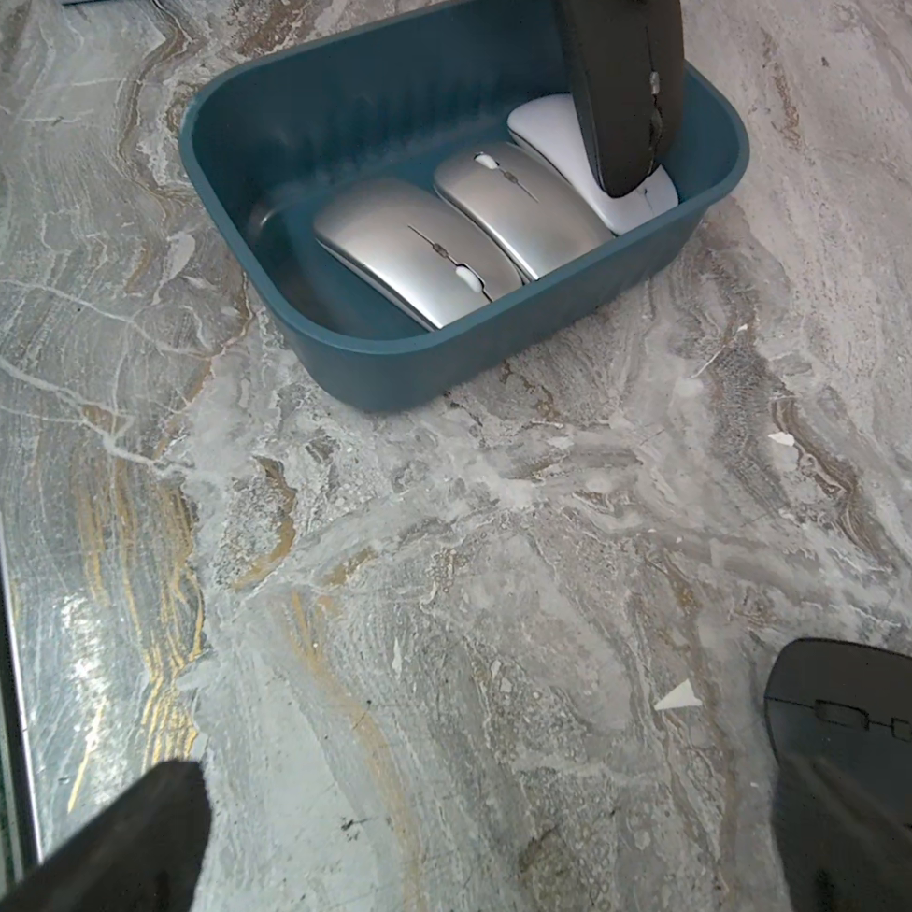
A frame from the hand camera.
Is the gripper lined up with the box located at (x=410, y=358) to within 2 inches?
Yes
to reach the black mouse located at (x=896, y=747) do the jaws go right?
Yes
How far into the scene is the black mouse located at (x=896, y=747), counting from the camera?
It's 8.7 inches away.
How far should the end effector advance along its axis to be level with the box located at (x=410, y=358)?
About 6.0 inches.
